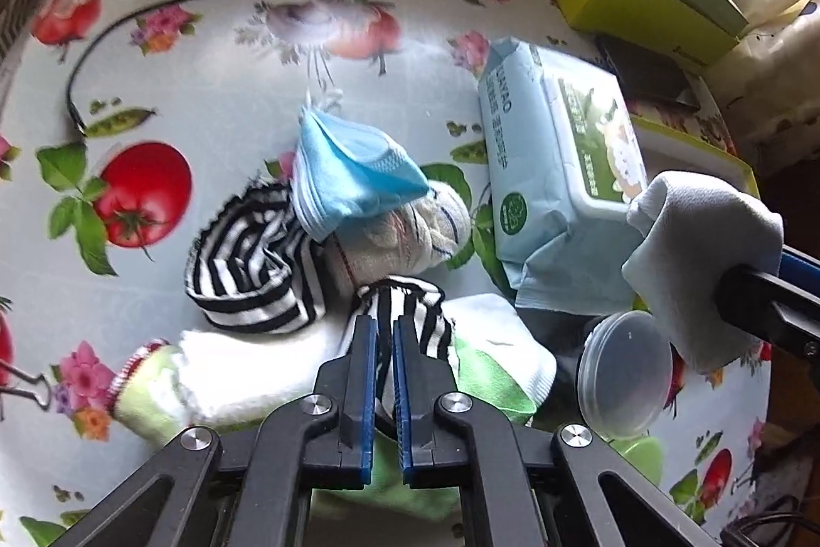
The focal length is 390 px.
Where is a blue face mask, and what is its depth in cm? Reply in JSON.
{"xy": [352, 172], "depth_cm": 16.2}
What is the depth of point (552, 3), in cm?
33.2
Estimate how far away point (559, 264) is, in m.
0.192
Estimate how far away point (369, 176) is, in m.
0.160
